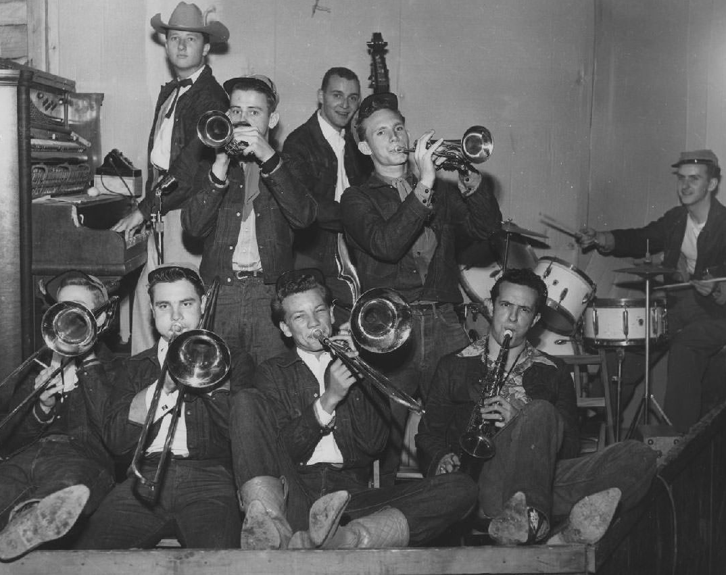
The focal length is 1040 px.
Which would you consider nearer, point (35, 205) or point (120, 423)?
point (120, 423)

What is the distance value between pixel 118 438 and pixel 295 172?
1.29 metres

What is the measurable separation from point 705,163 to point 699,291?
871 millimetres

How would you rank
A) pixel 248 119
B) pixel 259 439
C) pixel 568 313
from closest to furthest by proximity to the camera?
1. pixel 259 439
2. pixel 248 119
3. pixel 568 313

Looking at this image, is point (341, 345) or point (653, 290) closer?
point (341, 345)

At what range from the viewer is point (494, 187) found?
6491 millimetres

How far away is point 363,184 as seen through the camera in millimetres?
4341

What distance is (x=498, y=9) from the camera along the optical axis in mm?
6392

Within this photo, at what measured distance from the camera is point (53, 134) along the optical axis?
194 inches

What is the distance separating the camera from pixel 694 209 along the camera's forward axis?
21.0 feet

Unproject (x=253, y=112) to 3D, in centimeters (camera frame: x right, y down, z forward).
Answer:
(-44, -70, 413)

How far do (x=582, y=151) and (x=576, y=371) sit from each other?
1.62 metres

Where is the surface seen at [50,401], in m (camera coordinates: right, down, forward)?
(-1.13, 0.41, 3.76)

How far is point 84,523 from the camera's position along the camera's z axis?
136 inches

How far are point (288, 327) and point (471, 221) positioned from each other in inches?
38.9

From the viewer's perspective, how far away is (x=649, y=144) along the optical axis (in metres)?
6.72

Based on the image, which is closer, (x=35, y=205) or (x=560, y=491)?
(x=560, y=491)

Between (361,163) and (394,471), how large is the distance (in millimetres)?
1672

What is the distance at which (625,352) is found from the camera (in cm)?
597

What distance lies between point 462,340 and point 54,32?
3.33 meters

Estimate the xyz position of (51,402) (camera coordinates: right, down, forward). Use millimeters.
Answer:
(-1130, 417, 3766)

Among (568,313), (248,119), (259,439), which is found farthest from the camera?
(568,313)

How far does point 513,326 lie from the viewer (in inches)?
155
